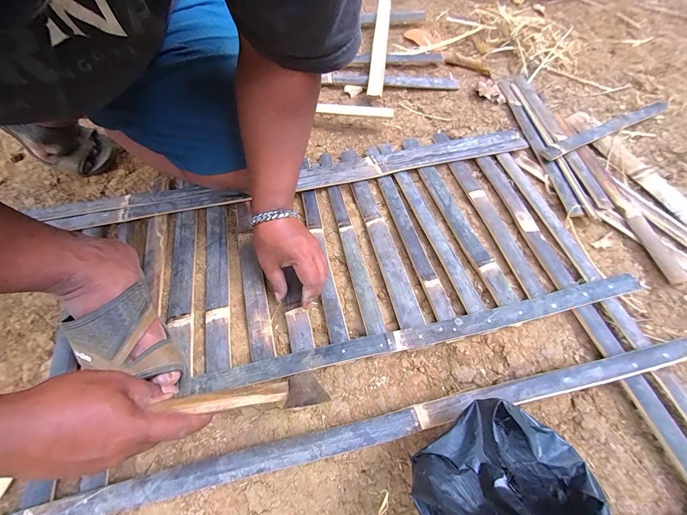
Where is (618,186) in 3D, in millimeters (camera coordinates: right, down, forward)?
(498, -129, 534)

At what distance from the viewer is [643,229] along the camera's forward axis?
0.486m

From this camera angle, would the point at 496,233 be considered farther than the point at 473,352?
Yes

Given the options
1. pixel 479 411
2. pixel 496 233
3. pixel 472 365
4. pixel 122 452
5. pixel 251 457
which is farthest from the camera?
pixel 496 233

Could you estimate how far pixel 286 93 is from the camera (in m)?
0.320

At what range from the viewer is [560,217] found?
1.665 ft

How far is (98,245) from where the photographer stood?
373 millimetres

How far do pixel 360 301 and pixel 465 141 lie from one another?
39.9cm

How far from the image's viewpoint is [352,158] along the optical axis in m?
0.584

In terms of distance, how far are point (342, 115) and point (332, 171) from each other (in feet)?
0.587

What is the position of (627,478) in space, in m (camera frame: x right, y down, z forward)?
(0.326, 0.254, 0.338)

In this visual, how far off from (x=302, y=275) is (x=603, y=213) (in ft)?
1.708

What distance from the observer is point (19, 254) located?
11.25 inches

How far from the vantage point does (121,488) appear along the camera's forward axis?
12.37 inches

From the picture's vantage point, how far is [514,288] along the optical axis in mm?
444

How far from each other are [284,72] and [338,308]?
0.297 m

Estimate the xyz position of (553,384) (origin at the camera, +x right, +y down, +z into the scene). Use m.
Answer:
(0.254, 0.154, 0.358)

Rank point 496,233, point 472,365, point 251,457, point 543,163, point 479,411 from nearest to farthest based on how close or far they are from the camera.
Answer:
point 479,411 < point 251,457 < point 472,365 < point 496,233 < point 543,163

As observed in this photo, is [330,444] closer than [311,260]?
Yes

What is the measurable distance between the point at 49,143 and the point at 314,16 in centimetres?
56.6

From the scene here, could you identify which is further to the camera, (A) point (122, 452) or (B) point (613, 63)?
(B) point (613, 63)

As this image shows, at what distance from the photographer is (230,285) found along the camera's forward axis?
1.490 feet

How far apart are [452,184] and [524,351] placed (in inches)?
12.33
